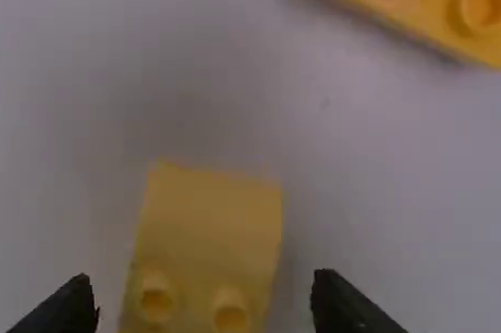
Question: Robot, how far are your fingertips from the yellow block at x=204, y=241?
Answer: 1.5 centimeters

